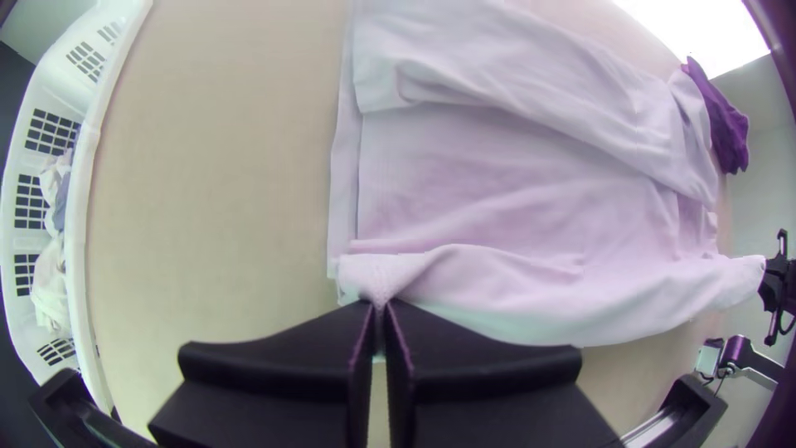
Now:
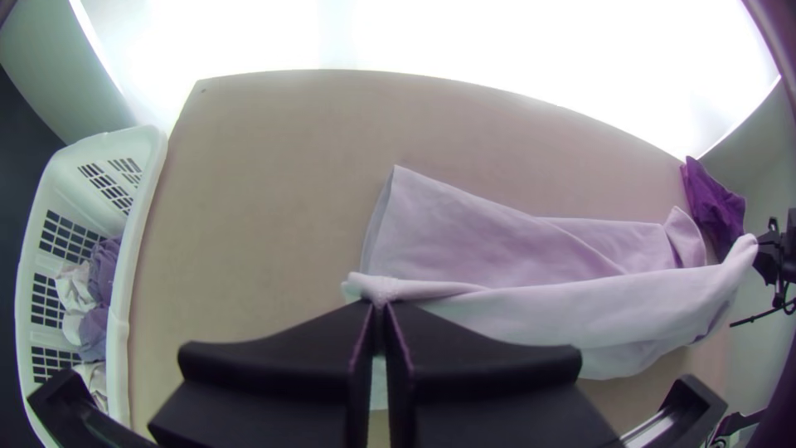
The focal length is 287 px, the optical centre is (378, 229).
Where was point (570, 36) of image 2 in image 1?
out of view
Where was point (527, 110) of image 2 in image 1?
out of view
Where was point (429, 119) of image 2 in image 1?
out of view
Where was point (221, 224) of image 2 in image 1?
[208, 16]
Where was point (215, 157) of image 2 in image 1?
out of view
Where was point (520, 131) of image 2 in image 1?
out of view
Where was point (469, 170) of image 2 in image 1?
out of view
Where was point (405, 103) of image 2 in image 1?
out of view
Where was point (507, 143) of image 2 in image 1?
out of view
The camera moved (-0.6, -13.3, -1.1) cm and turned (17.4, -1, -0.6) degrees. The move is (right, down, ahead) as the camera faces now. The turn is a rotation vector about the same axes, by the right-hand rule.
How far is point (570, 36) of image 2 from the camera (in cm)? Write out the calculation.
Same point in image 1: out of view, so can't triangulate
Depth ≈ 39.6 cm
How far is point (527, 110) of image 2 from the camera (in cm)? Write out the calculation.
Same point in image 1: out of view, so can't triangulate
Depth ≈ 32.7 cm
